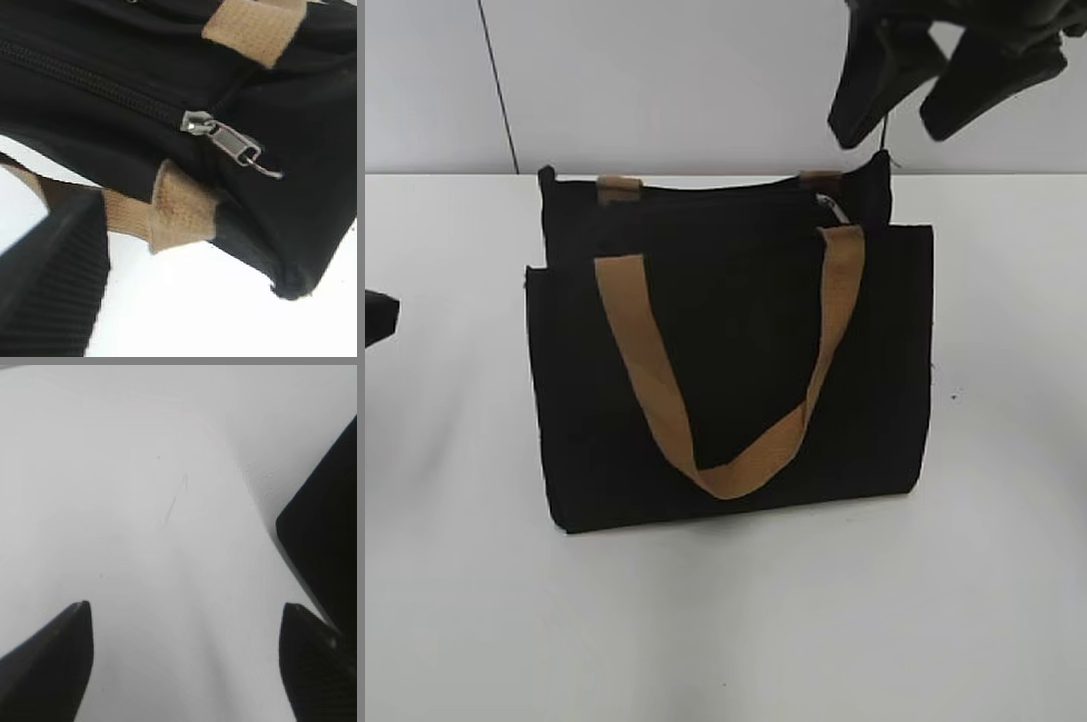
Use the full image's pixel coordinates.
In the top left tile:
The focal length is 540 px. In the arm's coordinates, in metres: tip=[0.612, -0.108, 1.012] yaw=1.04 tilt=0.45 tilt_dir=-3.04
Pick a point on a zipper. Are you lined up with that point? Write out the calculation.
Zipper: pixel (56, 69)
Where the gripper would land: (334, 134)
Error right in the picture ≈ -0.076 m
Error up in the picture ≈ 0.037 m
Picture right, in the arm's axes = (cos(yaw), sin(yaw)) = (cos(1.04), sin(1.04)) = (0.506, 0.862)
Picture up, in the arm's axes = (-sin(yaw), cos(yaw)) = (-0.862, 0.506)
Move = error right × picture right + error up × picture up = -0.076 × (0.506, 0.862) + 0.037 × (-0.862, 0.506) = (-0.070, -0.047) m
New position = tip + move = (0.612, -0.108) + (-0.070, -0.047) = (0.542, -0.155) m
Distance to move = √((-0.070)² + (-0.047)²) = 0.084 m
Lined up (within 0.02 m)? 0.084 ≥ 0.02, so no
